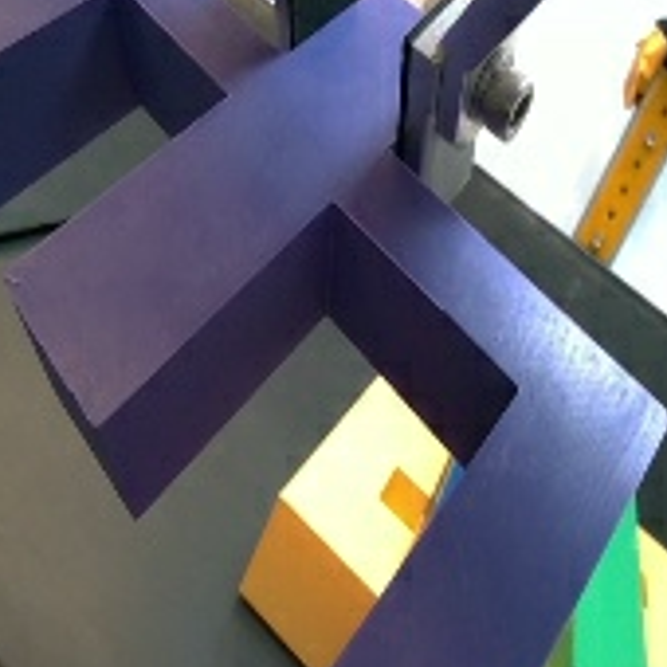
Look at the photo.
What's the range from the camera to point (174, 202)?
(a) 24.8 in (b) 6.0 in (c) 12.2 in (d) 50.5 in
(b)
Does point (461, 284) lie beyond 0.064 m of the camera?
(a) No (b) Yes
(b)
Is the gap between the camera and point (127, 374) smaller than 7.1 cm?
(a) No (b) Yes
(a)
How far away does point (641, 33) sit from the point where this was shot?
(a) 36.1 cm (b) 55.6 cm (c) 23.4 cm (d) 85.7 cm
(b)
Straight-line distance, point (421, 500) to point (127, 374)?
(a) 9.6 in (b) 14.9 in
(a)
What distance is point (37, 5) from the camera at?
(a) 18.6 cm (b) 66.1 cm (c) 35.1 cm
(a)
